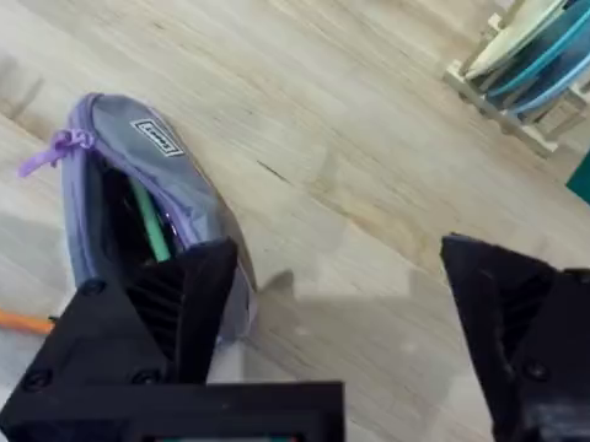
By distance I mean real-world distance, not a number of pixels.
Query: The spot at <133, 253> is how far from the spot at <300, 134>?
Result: about 6.9 inches
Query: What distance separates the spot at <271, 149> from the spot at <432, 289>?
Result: about 7.5 inches
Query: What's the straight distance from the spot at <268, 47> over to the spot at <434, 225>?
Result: about 9.0 inches
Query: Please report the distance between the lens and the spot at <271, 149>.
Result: about 16.2 inches
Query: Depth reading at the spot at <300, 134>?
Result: about 16.3 inches
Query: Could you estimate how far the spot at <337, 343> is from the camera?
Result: about 15.0 inches
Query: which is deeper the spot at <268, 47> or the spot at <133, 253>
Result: the spot at <268, 47>
